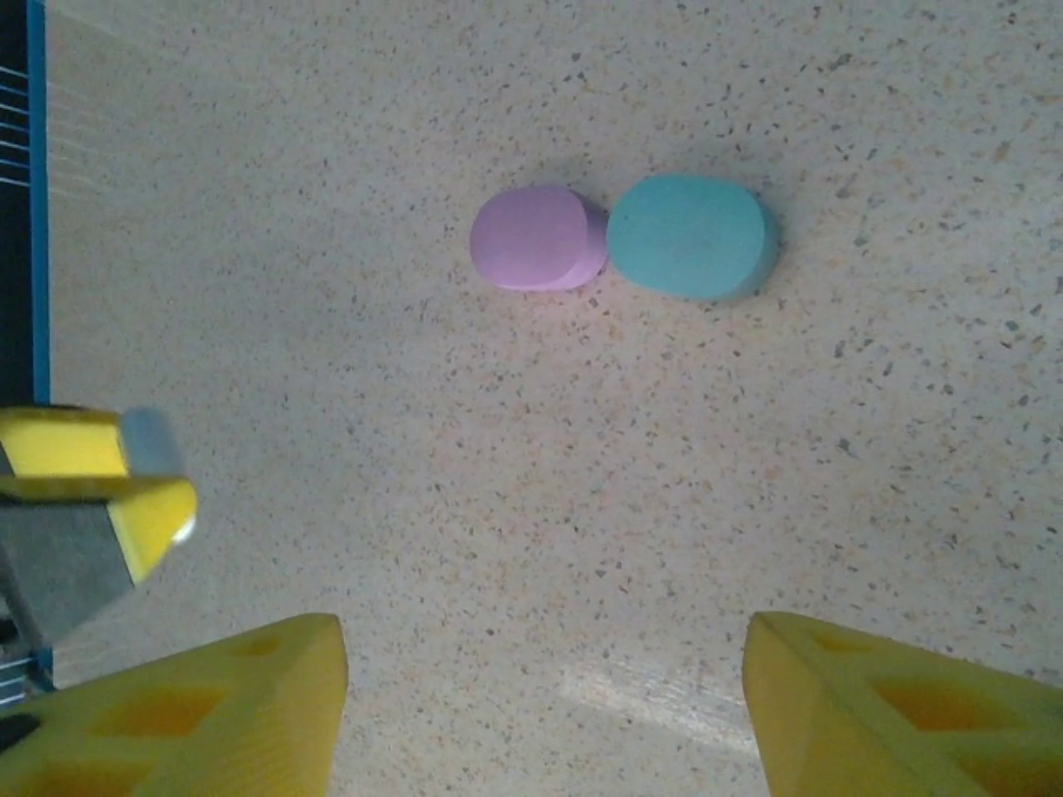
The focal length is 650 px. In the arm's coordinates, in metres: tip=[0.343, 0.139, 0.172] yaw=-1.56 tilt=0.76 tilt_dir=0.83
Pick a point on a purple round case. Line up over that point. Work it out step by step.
Purple round case: pixel (535, 238)
Going straight down, the gripper lands at: (808, 512)
Offset right in the image: about -0.094 m
Offset up in the image: about 0.105 m
Image right, in the arm's axes = (cos(yaw), sin(yaw)) = (cos(-1.56), sin(-1.56)) = (0.011, -1.000)
Image up, in the arm's axes = (-sin(yaw), cos(yaw)) = (1.000, 0.011)
Move = offset right * image right + offset up * image up = -0.094 * (0.011, -1.000) + 0.105 * (1.000, 0.011) = (0.104, 0.095) m
New position = tip + move = (0.343, 0.139) + (0.104, 0.095) = (0.447, 0.234) m
Length of the move = sqrt(0.104^2 + 0.095^2) = 0.141 m
Lined up before the move (within 0.02 m)? 0.141 >= 0.02, so no
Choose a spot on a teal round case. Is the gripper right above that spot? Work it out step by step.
Teal round case: pixel (685, 233)
Going straight down, the gripper lands at: (808, 512)
Offset right in the image: about -0.032 m
Offset up in the image: about 0.096 m
Image right, in the arm's axes = (cos(yaw), sin(yaw)) = (cos(-1.56), sin(-1.56)) = (0.011, -1.000)
Image up, in the arm's axes = (-sin(yaw), cos(yaw)) = (1.000, 0.011)
Move = offset right * image right + offset up * image up = -0.032 * (0.011, -1.000) + 0.096 * (1.000, 0.011) = (0.096, 0.033) m
New position = tip + move = (0.343, 0.139) + (0.096, 0.033) = (0.439, 0.172) m
Length of the move = sqrt(0.096^2 + 0.033^2) = 0.102 m
Lined up (within 0.02 m)? 0.102 >= 0.02, so no
